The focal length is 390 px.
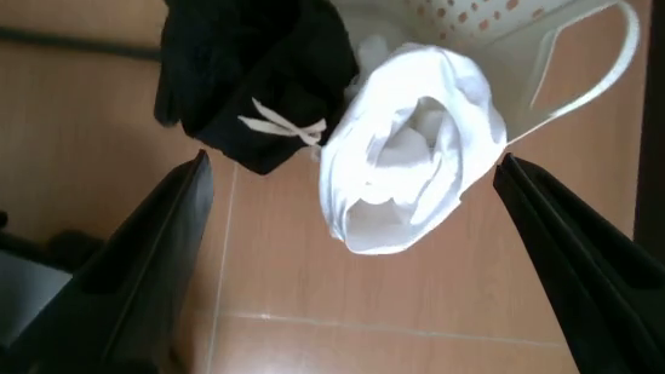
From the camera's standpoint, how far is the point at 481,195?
0.806m

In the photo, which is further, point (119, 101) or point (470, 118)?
point (119, 101)

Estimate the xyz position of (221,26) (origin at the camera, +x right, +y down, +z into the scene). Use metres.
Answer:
(-0.113, -0.163, 0.398)

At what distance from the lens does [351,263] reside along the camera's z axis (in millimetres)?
764

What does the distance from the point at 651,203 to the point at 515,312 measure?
0.362 m

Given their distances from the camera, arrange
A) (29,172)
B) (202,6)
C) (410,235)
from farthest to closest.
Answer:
(29,172), (410,235), (202,6)

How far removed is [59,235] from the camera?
675 mm

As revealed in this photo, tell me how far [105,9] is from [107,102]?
178 millimetres

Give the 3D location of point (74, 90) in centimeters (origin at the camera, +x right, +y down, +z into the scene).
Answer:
(-47.5, -17.8, 71.5)

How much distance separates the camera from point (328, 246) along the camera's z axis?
0.760 meters

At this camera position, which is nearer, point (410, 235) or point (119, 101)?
point (410, 235)

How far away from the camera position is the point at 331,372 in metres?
0.747

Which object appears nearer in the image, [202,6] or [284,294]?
[202,6]

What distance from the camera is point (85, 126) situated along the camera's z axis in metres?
0.713

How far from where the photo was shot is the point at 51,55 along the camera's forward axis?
713mm

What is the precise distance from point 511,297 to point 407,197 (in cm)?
49.2

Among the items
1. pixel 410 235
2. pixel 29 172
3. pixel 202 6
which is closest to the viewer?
pixel 202 6

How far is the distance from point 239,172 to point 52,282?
351 millimetres

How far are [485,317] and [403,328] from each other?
0.551 ft

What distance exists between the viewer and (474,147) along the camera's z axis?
1.372ft

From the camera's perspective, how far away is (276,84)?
40.1 cm

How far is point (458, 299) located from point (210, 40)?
655 millimetres

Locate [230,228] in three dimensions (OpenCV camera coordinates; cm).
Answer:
(-19.1, 7.7, 73.8)
